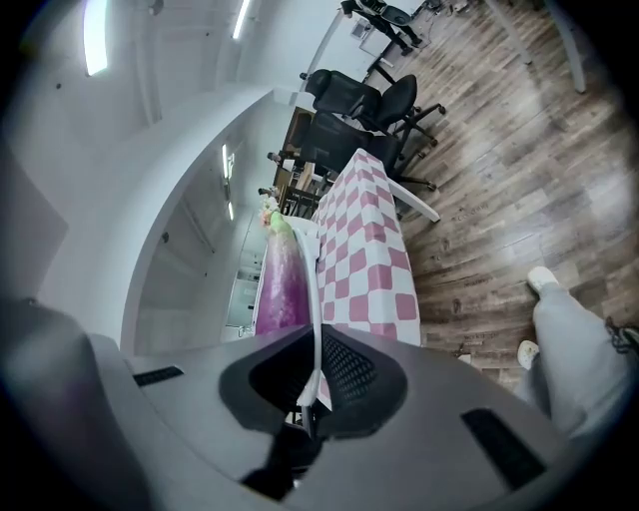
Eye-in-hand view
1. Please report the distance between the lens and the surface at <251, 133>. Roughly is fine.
approx. 3745 mm
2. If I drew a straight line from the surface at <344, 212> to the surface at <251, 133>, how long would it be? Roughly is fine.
approx. 5280 mm
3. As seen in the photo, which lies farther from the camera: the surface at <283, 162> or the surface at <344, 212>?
the surface at <283, 162>
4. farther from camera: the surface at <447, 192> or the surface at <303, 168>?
the surface at <303, 168>
